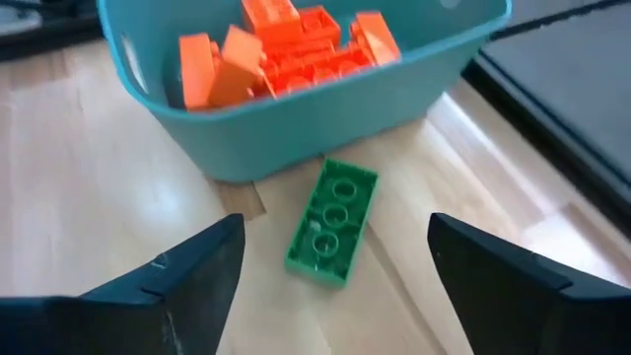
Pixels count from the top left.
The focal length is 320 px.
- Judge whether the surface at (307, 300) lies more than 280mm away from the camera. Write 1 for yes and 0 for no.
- 0
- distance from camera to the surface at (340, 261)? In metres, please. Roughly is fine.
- 0.16m
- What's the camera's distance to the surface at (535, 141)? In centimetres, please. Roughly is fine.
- 22cm
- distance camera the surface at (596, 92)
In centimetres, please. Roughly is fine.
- 26cm
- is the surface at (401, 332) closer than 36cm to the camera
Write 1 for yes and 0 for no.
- 1
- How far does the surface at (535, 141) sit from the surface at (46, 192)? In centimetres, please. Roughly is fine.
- 32cm
